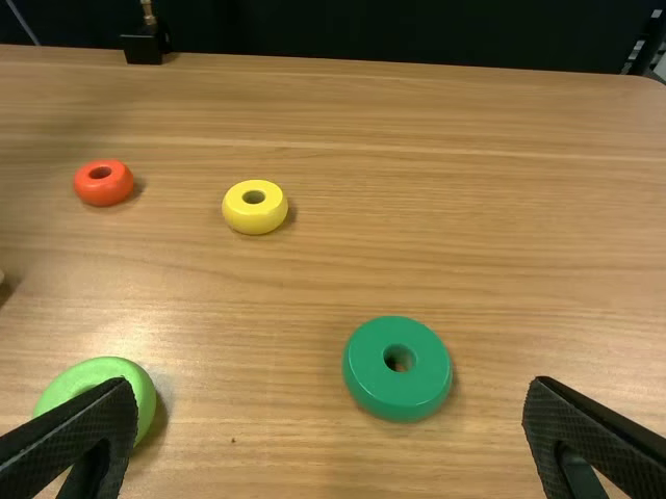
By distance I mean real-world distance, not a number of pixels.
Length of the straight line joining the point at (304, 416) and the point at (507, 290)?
15.9 centimetres
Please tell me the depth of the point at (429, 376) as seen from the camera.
20.3 centimetres
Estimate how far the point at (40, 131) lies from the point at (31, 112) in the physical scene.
4.5 centimetres
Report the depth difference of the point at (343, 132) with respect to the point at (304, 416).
20.7 centimetres
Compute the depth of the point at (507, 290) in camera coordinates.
27.2 centimetres
